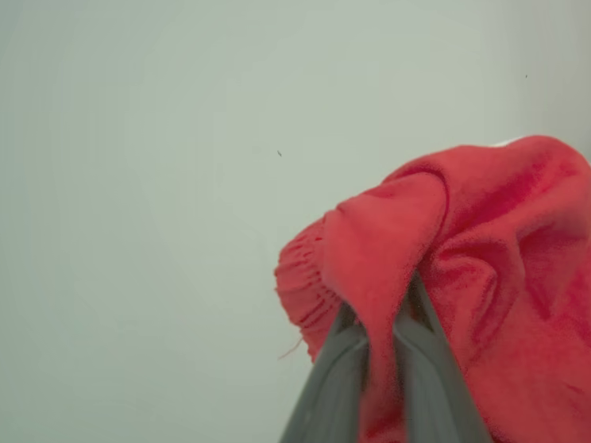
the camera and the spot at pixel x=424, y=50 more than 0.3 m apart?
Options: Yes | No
Yes
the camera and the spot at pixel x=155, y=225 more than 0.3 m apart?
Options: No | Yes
Yes
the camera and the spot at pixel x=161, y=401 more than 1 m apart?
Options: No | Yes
No
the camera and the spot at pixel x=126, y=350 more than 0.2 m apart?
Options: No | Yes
Yes
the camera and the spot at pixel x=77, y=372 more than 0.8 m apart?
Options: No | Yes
No
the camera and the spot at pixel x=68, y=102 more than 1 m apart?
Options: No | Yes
No
